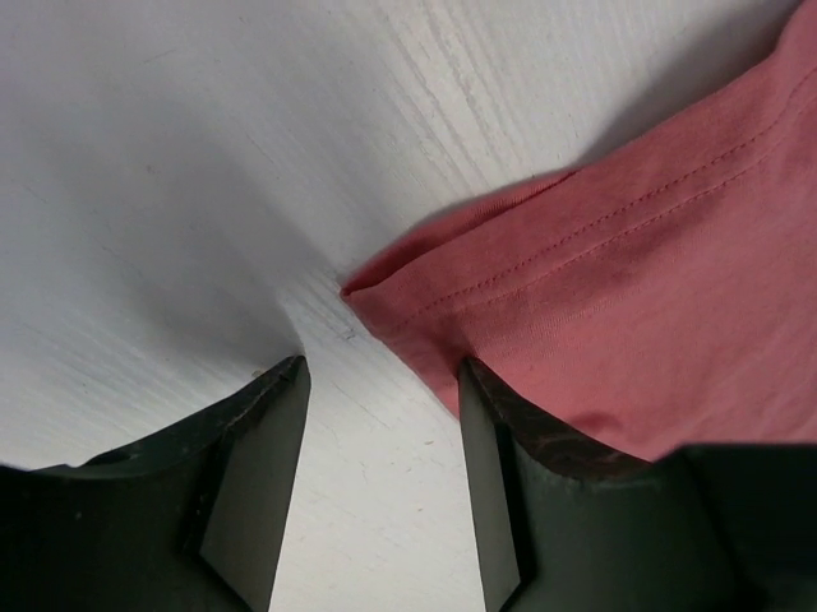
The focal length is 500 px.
Which direction and how far sideways to align the fingertips with the cloth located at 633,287?
A: left 8 centimeters B: right 8 centimeters
B
Would moving the gripper 0.8 centimeters in its pointing direction leave it still before the cloth?
A: No B: Yes
B
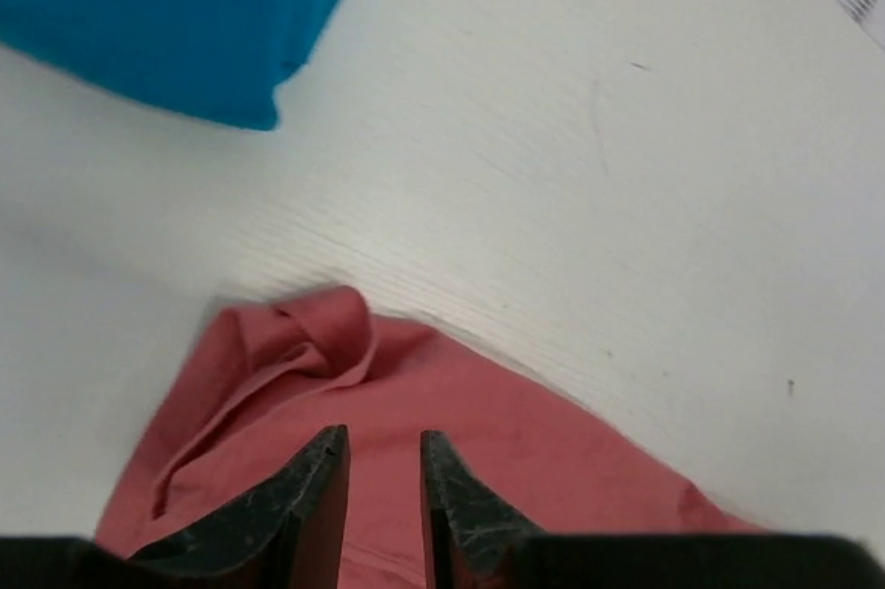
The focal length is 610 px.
Which direction and how far sideways to align the fingertips with the cloth located at 273,372?
A: left 4 centimeters B: right 4 centimeters
A
Would moving the gripper 10 centimeters in its pointing direction leave it still before the cloth located at 273,372?
A: Yes B: No
B
